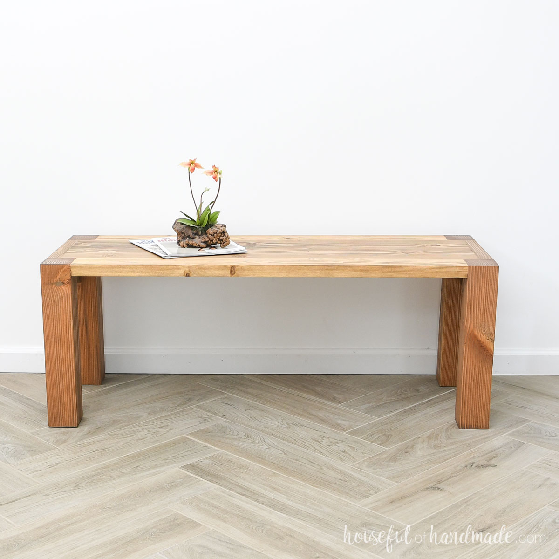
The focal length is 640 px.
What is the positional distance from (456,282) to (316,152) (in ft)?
2.48

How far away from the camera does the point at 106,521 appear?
1.66 metres

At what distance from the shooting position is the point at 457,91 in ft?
8.20

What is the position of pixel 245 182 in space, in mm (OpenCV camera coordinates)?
(-137, -388, 2578)

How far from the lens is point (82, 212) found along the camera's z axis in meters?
2.61

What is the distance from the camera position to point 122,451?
203 cm

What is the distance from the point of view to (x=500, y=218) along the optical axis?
2.60 meters

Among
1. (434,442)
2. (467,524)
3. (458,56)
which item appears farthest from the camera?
(458,56)

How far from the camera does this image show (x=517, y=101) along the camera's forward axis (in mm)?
2502

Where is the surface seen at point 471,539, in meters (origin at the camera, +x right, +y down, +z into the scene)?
(0.48, 0.65, 1.61)

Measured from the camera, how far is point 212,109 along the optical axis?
2.52 m

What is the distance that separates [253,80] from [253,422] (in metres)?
1.30

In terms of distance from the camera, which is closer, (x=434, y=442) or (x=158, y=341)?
(x=434, y=442)

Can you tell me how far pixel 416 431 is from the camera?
2.18 m

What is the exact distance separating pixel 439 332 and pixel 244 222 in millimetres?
921

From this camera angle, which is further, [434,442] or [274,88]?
[274,88]

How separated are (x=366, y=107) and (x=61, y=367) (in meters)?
1.49

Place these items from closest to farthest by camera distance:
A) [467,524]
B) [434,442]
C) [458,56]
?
[467,524] → [434,442] → [458,56]

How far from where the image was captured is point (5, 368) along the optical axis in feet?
8.91

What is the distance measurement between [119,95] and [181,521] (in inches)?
64.3

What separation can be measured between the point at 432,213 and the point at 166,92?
116cm

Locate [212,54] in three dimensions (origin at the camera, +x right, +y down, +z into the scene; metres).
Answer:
(-0.26, -0.87, 2.48)

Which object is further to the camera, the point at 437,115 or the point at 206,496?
the point at 437,115
